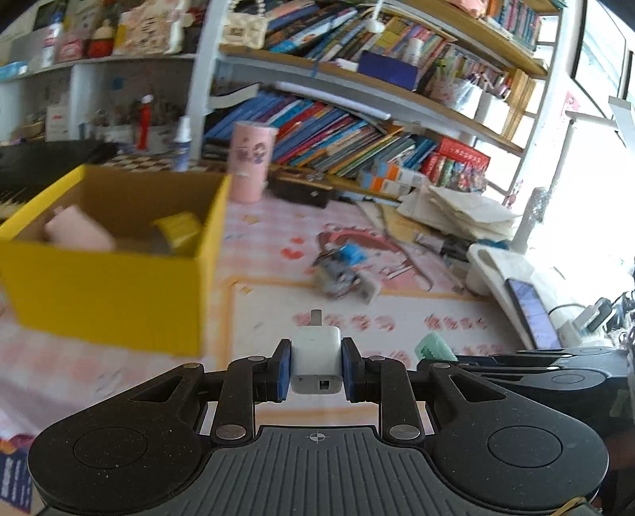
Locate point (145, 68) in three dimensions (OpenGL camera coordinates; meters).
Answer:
(-0.559, 0.663, -0.660)

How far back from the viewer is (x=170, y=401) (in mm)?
68

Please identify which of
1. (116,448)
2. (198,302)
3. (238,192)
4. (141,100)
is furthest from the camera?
(141,100)

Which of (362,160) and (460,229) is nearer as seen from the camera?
(460,229)

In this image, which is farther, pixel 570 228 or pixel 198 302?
pixel 570 228

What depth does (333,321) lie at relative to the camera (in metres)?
0.368

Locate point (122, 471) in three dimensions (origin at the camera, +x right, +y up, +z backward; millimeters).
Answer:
(-40, -40, -40)

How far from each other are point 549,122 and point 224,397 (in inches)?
42.17

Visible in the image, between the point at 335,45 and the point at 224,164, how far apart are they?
0.417 m

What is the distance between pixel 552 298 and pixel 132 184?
0.764 m

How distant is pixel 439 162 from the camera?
2.644ft

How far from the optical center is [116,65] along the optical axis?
61.6 centimetres

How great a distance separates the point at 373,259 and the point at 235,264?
0.248 meters

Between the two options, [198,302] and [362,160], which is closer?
[198,302]

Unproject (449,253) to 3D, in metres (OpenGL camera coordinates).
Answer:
(0.298, 0.046, -0.631)

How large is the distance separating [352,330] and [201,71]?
24.10 inches

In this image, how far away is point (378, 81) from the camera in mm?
589

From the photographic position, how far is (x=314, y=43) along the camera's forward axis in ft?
1.891

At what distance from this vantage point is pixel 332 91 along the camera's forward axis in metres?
0.698

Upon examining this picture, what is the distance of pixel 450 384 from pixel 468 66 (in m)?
0.855

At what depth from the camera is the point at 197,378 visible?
0.083 meters

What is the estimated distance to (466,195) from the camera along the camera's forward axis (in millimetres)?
750

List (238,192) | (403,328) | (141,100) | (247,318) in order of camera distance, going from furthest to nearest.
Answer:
(141,100)
(238,192)
(403,328)
(247,318)
